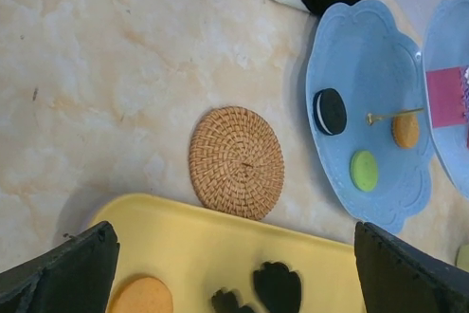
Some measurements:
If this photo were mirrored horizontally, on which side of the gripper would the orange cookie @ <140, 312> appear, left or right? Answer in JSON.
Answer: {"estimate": "right"}
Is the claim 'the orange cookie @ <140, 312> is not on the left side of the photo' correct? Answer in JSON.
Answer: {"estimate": "no"}
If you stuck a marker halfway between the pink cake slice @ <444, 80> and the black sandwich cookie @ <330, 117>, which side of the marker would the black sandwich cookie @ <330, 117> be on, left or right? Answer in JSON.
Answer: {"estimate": "left"}
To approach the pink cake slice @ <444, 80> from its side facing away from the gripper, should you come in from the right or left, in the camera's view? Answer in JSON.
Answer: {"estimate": "right"}
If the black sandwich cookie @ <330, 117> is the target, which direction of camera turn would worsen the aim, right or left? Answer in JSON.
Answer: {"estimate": "left"}
